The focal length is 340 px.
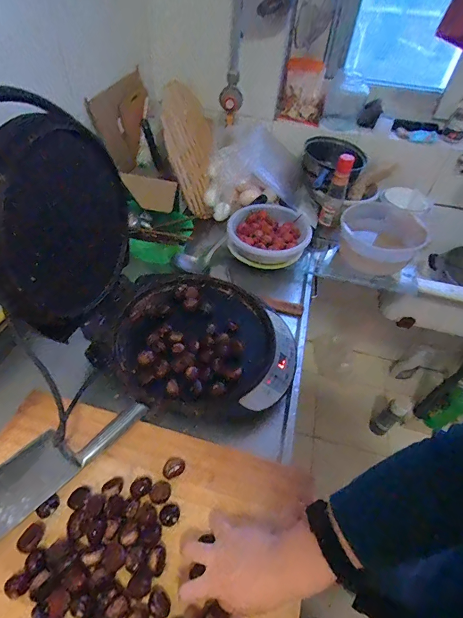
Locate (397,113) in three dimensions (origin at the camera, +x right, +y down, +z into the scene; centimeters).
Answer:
(53.9, -63.4, 110.0)

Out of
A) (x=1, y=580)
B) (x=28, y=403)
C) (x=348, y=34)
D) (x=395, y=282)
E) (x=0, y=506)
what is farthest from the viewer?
(x=348, y=34)

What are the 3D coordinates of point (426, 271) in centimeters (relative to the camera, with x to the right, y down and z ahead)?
(58.0, -11.3, 100.6)

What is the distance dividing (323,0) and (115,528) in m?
1.133

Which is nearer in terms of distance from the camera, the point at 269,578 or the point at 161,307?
the point at 269,578

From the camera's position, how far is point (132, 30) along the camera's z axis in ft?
2.692

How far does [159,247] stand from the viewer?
0.799 m

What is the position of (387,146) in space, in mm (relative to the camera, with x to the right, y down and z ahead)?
(463, -482, 1001)

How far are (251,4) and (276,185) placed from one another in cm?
39.3

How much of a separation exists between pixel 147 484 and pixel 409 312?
75.9 cm

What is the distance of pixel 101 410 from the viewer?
54.7 centimetres

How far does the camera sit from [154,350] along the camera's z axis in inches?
23.18

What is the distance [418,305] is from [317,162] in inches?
17.80

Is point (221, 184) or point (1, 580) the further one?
point (221, 184)

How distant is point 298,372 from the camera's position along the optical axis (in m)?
0.640

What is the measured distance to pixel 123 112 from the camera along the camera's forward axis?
0.859 meters

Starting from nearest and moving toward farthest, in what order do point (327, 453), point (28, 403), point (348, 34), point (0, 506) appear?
point (0, 506) < point (28, 403) < point (348, 34) < point (327, 453)

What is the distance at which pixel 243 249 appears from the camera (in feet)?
2.553

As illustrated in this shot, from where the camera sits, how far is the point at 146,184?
0.813 metres

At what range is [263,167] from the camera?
870mm

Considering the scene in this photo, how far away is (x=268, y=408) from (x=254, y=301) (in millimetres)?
228

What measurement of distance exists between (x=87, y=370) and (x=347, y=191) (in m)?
0.767

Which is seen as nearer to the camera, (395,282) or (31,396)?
(31,396)
